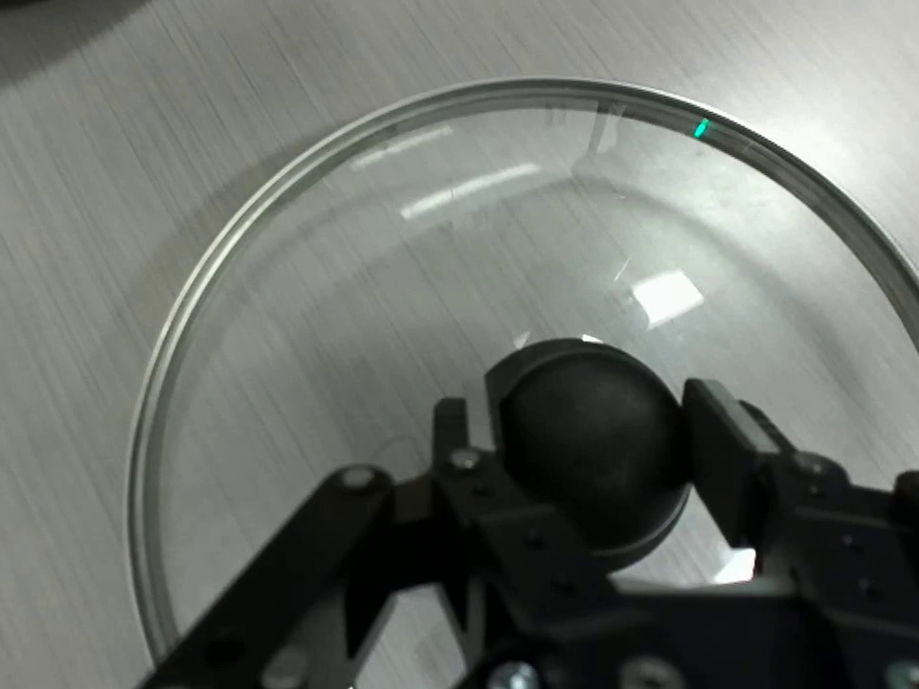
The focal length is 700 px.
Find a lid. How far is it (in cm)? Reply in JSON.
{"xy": [524, 211], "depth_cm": 25.6}
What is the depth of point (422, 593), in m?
0.224
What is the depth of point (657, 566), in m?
0.228
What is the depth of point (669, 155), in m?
0.259
